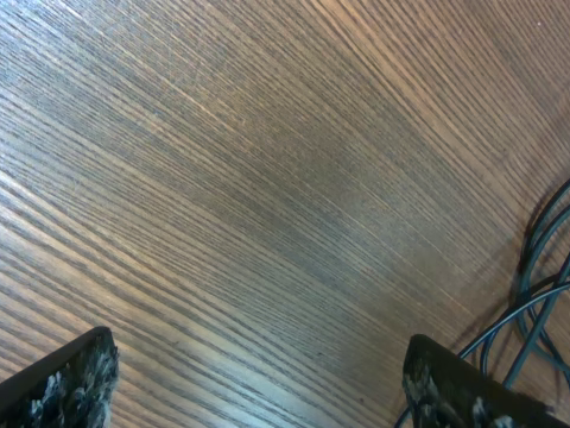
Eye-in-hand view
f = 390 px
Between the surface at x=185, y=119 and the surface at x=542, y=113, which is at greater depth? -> the surface at x=542, y=113
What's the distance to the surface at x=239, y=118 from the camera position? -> 155 mm
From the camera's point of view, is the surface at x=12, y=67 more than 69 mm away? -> yes
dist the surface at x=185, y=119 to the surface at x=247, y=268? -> 71 mm
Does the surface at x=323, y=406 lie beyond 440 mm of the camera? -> no
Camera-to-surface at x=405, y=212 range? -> 192 mm
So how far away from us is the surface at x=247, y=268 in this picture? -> 177 mm
